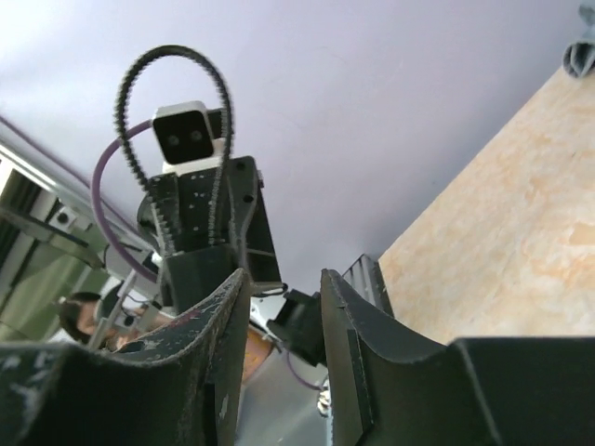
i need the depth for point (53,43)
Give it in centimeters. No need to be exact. 69
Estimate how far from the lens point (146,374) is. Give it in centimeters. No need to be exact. 4
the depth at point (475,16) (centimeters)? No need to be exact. 63
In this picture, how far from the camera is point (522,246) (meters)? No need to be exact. 0.42
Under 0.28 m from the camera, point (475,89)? no
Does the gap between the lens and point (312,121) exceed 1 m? no
